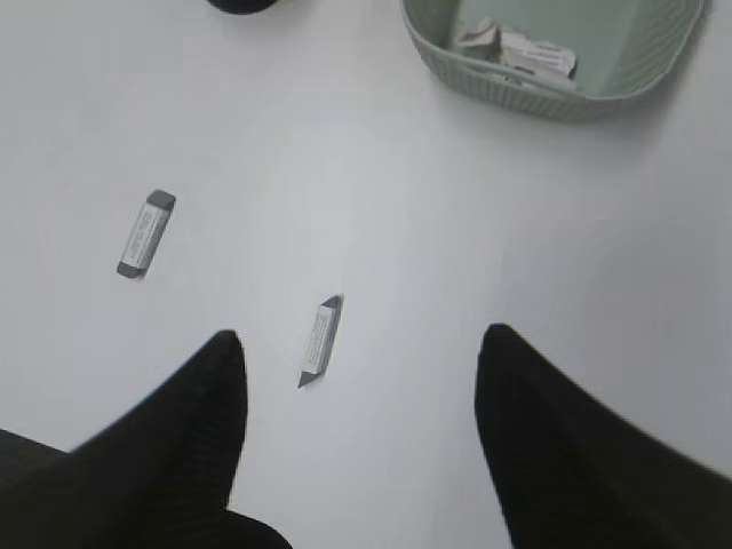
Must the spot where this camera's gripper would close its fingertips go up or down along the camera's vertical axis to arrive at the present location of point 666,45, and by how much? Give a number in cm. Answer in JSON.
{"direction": "up", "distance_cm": 13.4}

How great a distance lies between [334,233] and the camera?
38.3 cm

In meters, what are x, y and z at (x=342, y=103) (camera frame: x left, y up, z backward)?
(0.018, 0.103, -0.385)

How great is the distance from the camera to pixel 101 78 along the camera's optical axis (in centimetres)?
41.0

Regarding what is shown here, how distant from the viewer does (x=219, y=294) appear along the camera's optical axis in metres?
0.39

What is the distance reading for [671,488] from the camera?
66 millimetres

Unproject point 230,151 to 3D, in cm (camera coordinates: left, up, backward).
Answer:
(9.7, 7.2, -39.5)

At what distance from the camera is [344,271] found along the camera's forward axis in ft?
1.25

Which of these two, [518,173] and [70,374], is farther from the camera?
[70,374]

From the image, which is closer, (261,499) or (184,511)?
(184,511)

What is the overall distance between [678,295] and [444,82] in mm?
199

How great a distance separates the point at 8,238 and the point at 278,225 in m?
0.20

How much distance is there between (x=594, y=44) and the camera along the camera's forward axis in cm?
36.1

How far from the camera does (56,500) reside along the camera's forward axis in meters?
0.06

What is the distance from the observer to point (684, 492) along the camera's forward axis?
0.07 m

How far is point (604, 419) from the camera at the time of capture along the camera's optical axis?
0.08 m

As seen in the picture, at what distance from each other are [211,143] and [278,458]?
223 mm

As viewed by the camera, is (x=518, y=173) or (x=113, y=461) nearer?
(x=113, y=461)

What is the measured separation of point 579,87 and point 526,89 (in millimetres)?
86

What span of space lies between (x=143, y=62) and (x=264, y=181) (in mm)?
126

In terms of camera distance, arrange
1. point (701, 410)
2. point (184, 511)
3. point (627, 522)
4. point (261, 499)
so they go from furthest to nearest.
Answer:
point (261, 499) > point (701, 410) > point (184, 511) > point (627, 522)

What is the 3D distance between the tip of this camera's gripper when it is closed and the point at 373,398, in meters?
0.26

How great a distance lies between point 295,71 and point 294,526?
12.21 inches

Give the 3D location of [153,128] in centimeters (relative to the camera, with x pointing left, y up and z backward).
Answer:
(15.3, 8.9, -40.3)

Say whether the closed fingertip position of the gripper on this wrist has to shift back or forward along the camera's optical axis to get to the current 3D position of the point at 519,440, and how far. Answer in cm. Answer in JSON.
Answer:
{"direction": "back", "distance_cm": 2.6}

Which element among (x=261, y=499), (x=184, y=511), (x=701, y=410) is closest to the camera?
(x=184, y=511)

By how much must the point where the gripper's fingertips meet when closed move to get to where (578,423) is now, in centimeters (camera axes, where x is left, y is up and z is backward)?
(-3.2, 0.1, 3.9)
